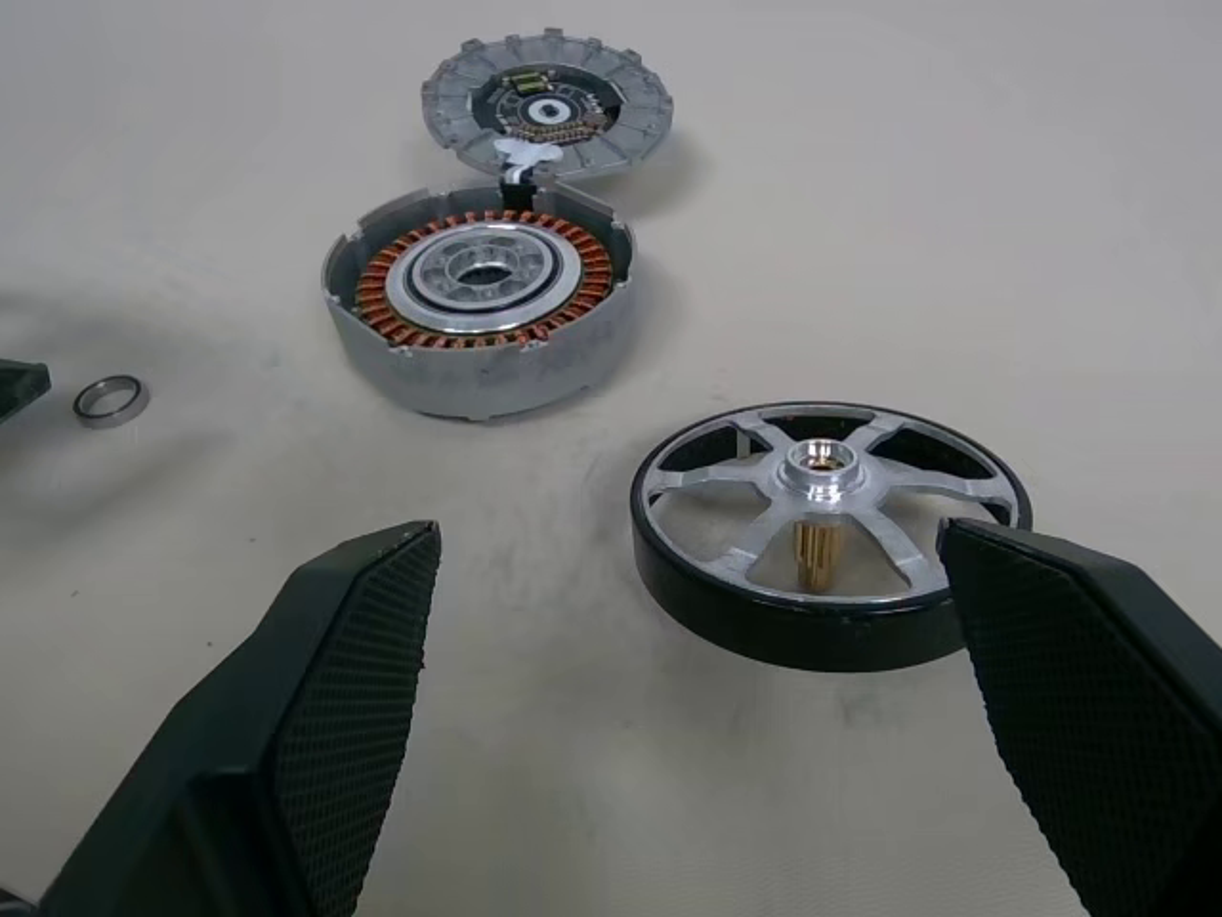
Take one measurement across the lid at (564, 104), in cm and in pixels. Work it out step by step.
Physical size ~ 9.4 cm
Endpoints: (422, 91), (671, 115)
Size in pixels = sqrt((671 - 422)**2 + (115 - 91)**2) = 250 px
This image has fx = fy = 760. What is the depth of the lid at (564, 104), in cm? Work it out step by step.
Distance = focal length * physical size / size in pixels = 760 * 9.4 / 250 = 28.6 cm
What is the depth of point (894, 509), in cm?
18.0
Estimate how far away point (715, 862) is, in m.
0.139
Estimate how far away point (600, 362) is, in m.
0.220
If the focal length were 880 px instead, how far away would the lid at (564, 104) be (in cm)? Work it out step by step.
Distance = focal length * physical size / size in pixels = 880 * 9.4 / 250 = 33.1 cm
